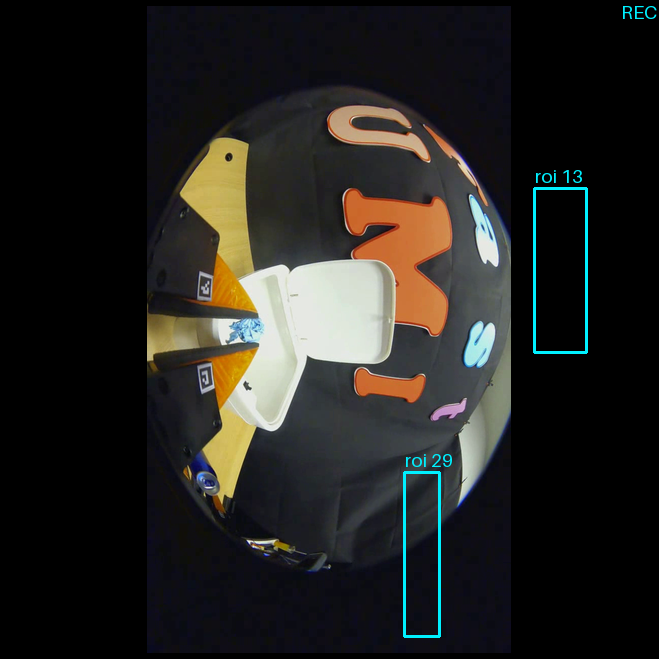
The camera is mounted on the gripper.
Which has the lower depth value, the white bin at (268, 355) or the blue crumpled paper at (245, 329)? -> The blue crumpled paper
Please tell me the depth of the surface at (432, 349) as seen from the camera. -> 36.8 centimetres
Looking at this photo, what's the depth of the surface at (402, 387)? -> 45.4 centimetres
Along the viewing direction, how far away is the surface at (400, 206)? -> 24.9 centimetres
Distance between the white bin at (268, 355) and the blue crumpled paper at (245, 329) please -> 23.5 centimetres
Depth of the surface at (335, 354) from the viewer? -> 30.7 centimetres
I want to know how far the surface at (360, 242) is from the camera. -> 33.6 centimetres
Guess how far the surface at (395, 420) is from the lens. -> 52.8 centimetres
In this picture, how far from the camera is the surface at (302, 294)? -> 27.2 centimetres
